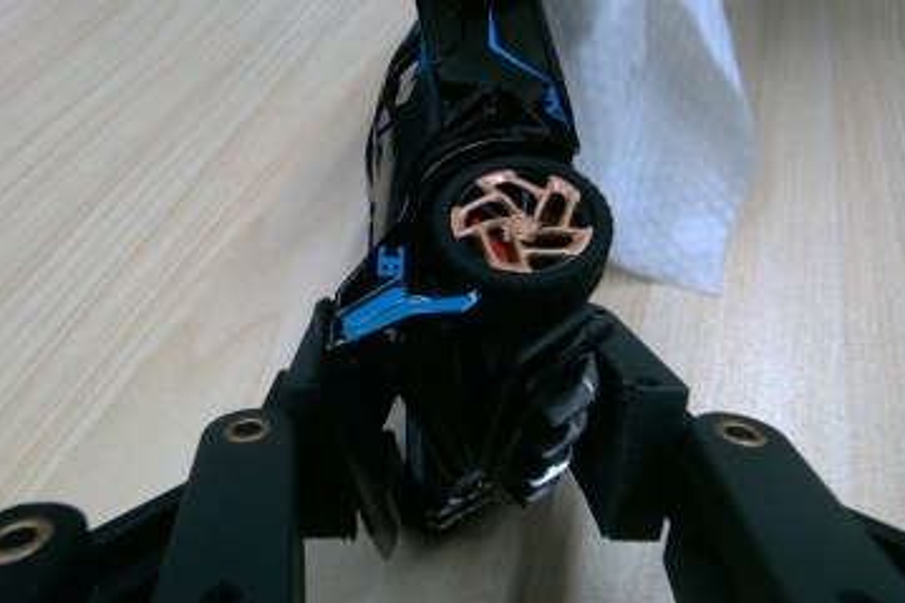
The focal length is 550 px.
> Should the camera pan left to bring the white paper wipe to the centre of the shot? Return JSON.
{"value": "no"}
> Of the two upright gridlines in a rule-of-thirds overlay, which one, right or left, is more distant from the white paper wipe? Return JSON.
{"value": "left"}
